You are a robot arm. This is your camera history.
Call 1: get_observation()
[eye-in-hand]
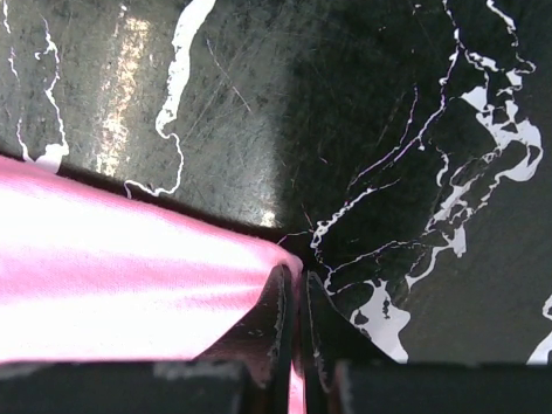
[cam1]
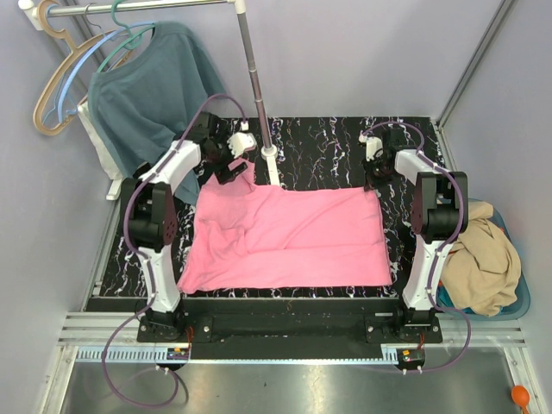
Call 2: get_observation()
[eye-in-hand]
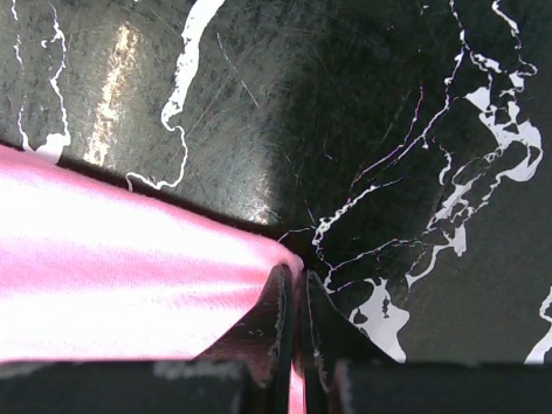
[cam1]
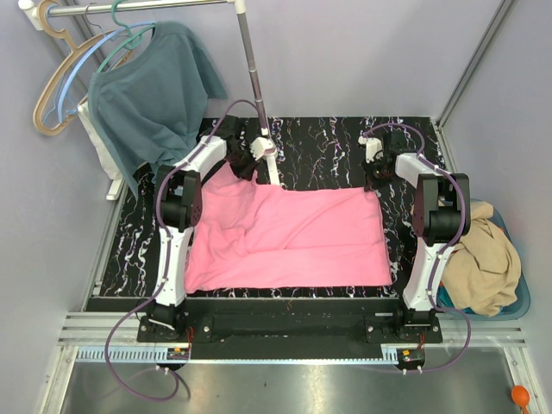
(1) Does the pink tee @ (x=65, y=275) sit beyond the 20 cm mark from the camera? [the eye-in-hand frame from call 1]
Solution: No.
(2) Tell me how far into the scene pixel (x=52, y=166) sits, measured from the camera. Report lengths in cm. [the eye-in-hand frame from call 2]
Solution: Approx. 15.0 cm.
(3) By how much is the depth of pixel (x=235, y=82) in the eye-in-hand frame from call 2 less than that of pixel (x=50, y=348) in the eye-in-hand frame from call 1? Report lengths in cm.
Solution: 3.4 cm.
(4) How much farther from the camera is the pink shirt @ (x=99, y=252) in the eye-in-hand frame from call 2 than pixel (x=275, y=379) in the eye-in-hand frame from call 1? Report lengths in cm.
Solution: 8.6 cm.
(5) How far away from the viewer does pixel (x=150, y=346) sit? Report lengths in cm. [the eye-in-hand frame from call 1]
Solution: Approx. 16.3 cm.
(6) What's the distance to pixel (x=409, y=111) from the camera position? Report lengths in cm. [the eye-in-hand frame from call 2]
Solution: Approx. 13.0 cm.
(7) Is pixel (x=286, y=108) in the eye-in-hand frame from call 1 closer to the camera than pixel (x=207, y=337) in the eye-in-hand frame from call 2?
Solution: Yes.
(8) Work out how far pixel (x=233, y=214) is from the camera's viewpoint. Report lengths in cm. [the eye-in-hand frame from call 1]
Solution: Approx. 14.7 cm.
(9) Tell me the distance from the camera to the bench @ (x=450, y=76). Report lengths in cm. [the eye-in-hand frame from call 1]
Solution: Approx. 12.2 cm.
